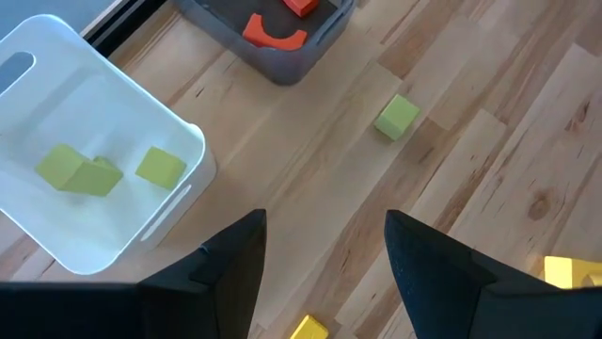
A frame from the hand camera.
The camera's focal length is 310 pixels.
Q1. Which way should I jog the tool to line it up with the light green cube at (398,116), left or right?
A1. Right

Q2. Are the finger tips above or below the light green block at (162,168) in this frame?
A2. Below

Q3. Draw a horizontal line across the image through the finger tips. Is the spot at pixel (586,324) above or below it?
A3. Below

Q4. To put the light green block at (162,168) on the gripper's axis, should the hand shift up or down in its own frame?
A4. Down

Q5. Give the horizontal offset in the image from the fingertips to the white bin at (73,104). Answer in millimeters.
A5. 252 mm left

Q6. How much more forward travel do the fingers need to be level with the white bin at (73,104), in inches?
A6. 8.8 in

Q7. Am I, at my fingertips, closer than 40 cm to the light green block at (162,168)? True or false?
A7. True

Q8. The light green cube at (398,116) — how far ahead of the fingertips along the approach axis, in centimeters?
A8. 21.1 cm

